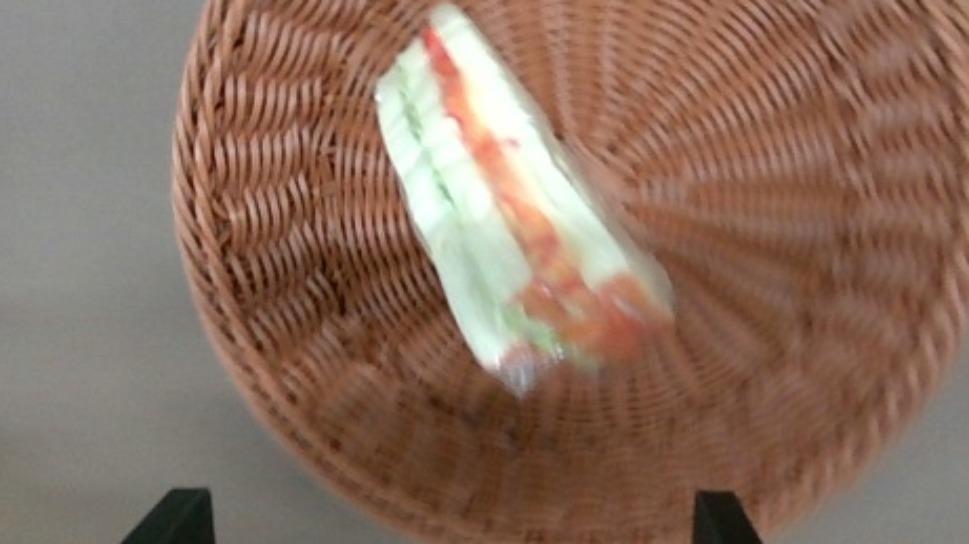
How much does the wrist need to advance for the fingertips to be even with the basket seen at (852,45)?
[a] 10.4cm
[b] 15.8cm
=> b
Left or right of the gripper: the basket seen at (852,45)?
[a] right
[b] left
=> a
